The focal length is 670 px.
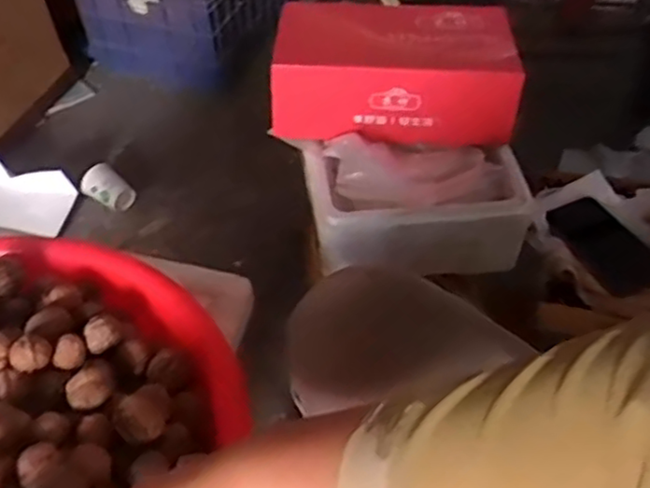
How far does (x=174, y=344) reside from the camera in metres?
0.59

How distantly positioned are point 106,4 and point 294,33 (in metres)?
0.80

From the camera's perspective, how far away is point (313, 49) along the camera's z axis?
2.609 ft

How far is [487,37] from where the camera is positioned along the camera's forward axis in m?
0.77

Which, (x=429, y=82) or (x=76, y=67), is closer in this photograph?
(x=429, y=82)

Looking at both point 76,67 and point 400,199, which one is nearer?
point 400,199

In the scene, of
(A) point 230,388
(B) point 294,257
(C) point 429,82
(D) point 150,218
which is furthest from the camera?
(B) point 294,257

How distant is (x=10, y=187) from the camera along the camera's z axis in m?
1.26

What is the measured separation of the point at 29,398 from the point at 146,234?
78.6 centimetres

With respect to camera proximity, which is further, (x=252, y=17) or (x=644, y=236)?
(x=252, y=17)

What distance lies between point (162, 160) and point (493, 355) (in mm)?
1111

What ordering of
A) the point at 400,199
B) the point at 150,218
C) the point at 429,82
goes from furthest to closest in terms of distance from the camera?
the point at 150,218 → the point at 429,82 → the point at 400,199

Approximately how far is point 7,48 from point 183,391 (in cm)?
98.9

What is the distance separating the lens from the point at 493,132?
849 mm

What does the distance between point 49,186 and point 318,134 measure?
70.7 centimetres

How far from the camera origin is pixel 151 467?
1.616 feet

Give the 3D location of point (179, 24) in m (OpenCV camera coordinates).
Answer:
(-0.297, -0.449, 1.375)

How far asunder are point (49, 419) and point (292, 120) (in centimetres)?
40.5

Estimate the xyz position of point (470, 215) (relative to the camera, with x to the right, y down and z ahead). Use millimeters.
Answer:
(160, -32, 741)

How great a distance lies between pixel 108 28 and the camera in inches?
57.63

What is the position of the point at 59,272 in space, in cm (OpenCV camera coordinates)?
(-24.8, 2.7, 62.8)

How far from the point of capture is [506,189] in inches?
29.88

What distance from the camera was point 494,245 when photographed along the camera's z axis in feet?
2.53
